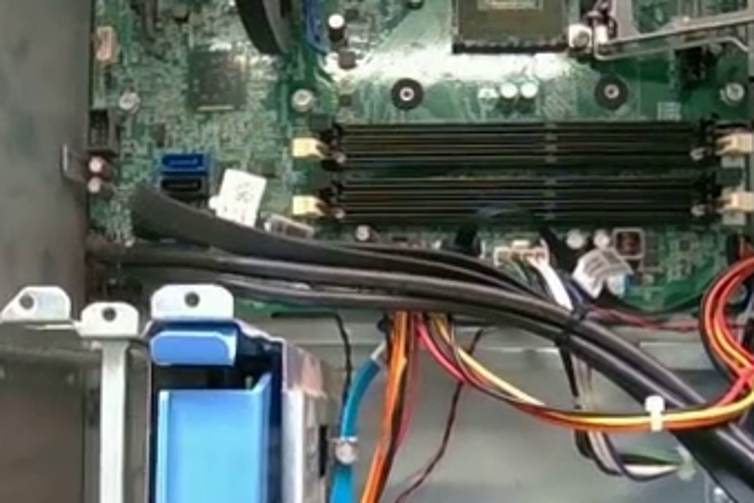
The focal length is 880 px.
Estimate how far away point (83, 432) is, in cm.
33.9
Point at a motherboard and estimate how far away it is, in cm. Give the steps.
Pixel: (477, 41)
Edge pixels: (94, 48), (748, 71)
Apparent size = √((748 - 94)² + (71 - 48)²) = 654 px
Real size ≈ 24.2 cm
Depth = focal length × real size / apparent size = 880 × 24.2 / 654 = 32.6 cm
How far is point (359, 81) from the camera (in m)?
0.327
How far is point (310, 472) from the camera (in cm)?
21.5
